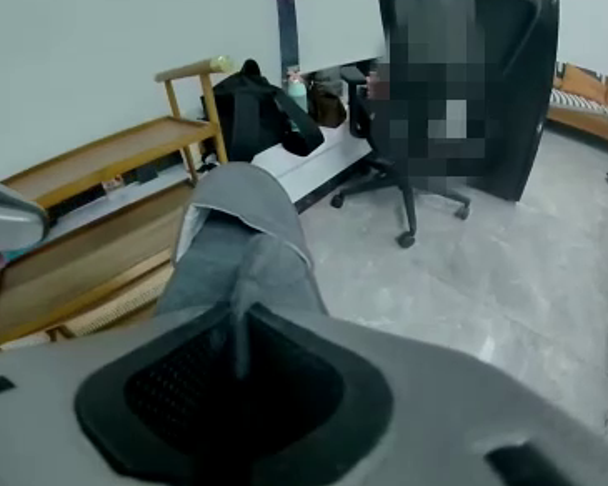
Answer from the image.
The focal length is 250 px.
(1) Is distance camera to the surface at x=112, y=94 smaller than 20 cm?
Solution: no
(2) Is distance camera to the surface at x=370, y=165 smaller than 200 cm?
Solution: yes
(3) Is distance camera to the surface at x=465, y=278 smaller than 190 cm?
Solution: yes
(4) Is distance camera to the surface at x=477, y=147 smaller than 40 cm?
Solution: no
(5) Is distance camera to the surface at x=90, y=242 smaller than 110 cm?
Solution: yes
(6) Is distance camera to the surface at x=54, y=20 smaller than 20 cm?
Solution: no
